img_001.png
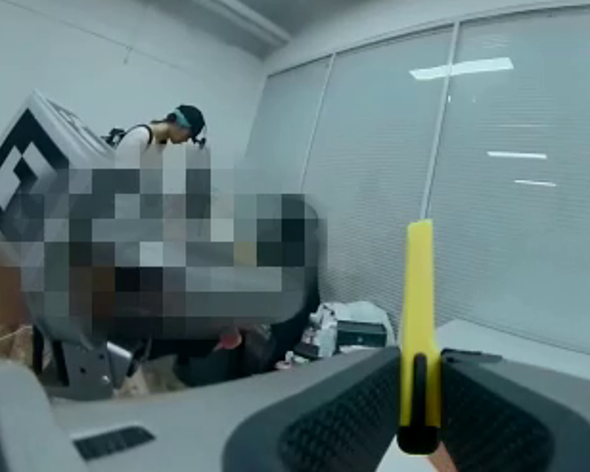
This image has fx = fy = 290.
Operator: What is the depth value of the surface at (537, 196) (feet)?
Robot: 3.0
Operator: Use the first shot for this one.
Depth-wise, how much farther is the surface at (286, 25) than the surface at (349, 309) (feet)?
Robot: 4.7
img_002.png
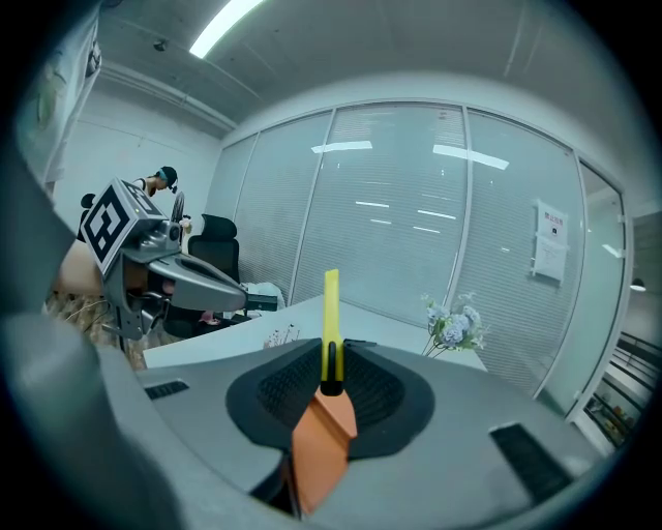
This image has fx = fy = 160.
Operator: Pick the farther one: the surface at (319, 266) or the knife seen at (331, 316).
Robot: surface at (319, 266)
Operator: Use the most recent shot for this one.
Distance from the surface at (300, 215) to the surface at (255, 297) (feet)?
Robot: 2.4
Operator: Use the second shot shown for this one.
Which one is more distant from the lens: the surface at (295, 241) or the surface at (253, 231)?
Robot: surface at (253, 231)
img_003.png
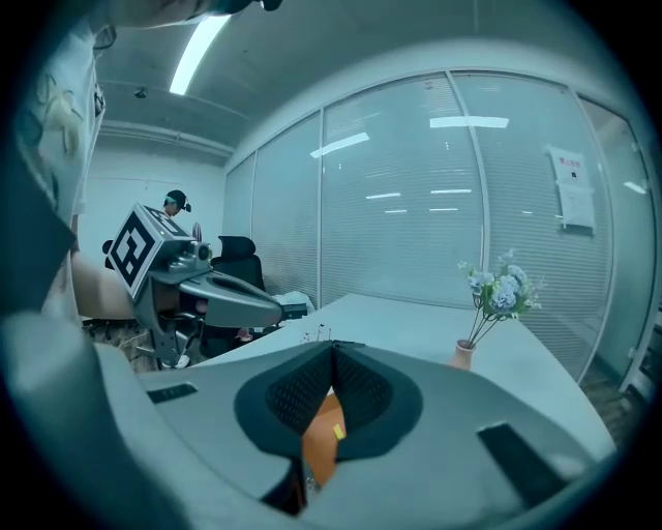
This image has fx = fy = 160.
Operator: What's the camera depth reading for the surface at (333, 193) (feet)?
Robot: 3.7
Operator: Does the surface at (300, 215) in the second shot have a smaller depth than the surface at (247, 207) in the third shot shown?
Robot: yep
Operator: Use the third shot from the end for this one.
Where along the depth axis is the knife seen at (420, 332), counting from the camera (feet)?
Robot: 0.4
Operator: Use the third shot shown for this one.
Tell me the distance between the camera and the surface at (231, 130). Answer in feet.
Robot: 6.8
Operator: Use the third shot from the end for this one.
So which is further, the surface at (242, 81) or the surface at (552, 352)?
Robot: surface at (242, 81)
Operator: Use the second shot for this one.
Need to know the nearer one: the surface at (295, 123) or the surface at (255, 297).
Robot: surface at (255, 297)
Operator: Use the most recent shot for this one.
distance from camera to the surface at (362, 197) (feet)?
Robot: 3.3
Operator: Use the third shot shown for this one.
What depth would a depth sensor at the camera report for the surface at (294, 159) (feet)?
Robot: 4.4
